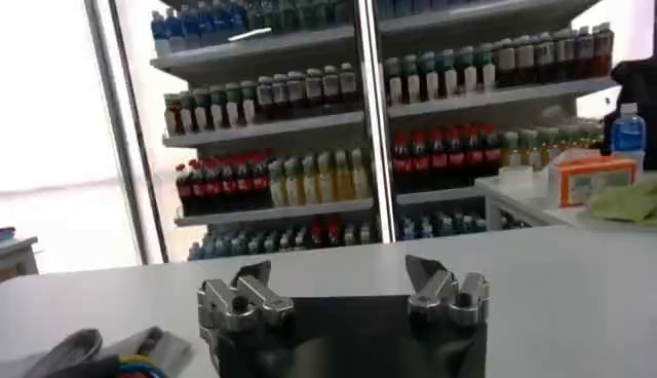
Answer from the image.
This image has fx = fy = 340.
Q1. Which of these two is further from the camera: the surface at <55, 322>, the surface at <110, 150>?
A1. Looks like the surface at <110, 150>.

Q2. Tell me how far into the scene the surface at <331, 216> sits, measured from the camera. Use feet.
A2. Roughly 5.2 ft.

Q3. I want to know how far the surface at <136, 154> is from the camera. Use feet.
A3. Approximately 7.2 ft.

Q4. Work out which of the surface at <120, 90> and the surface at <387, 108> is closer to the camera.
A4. That would be the surface at <387, 108>.

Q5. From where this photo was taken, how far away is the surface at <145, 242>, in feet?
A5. About 7.4 ft from the camera.

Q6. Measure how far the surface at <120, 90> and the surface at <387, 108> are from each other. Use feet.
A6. roughly 5.8 ft

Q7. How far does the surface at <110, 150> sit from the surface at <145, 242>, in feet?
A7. Somewhere around 2.1 ft.

